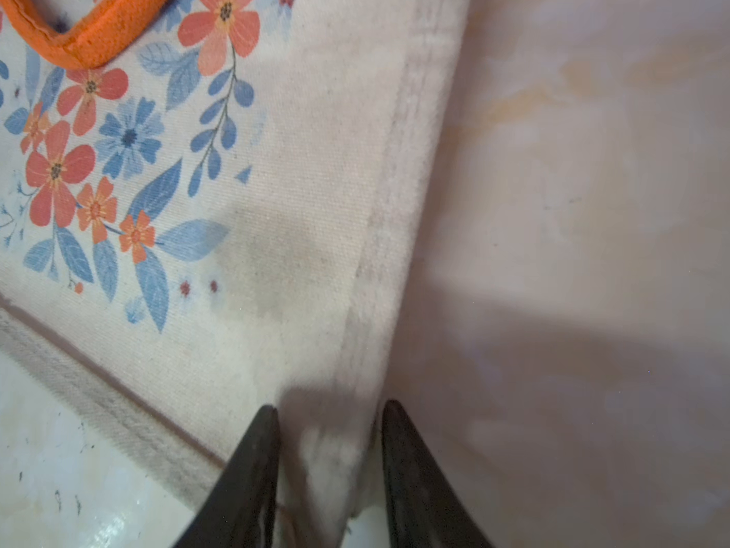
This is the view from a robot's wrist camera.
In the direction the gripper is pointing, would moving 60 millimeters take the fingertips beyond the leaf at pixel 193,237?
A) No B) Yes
B
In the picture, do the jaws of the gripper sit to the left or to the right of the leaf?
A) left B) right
B
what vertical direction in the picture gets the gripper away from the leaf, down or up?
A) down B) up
A
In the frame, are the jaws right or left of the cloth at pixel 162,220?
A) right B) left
A
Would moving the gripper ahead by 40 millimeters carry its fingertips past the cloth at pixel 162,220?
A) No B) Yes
A
